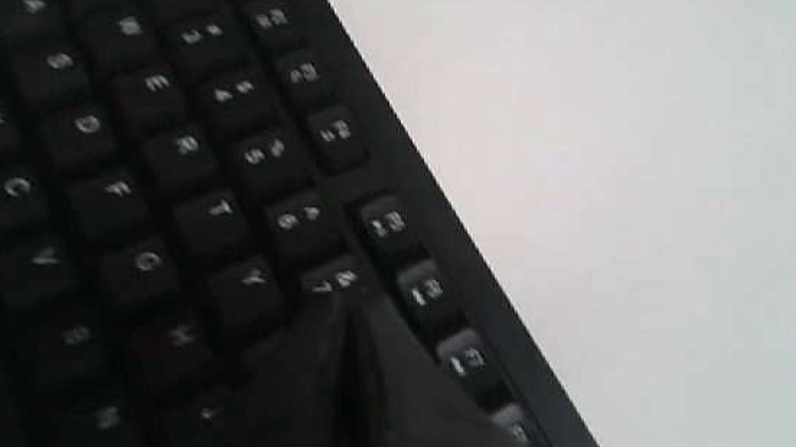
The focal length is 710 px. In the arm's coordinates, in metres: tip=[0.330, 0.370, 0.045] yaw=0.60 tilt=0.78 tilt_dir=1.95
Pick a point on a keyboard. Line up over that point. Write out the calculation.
Keyboard: at (142, 144)
Where the gripper would land: (305, 402)
Gap right in the image ~ -0.040 m
Gap up in the image ~ 0.058 m
Image right, in the arm's axes = (cos(yaw), sin(yaw)) = (cos(0.60), sin(0.60)) = (0.825, 0.565)
Image up, in the arm's axes = (-sin(yaw), cos(yaw)) = (-0.565, 0.825)
Move = gap right * image right + gap up * image up = -0.040 * (0.825, 0.565) + 0.058 * (-0.565, 0.825) = (-0.066, 0.025) m
Goal = tip + move = (0.330, 0.370) + (-0.066, 0.025) = (0.264, 0.395) m
Length of the move = sqrt((-0.066)**2 + 0.025**2) = 0.071 m
Lined up already (within 0.02 m)? 0.071 >= 0.02, so no
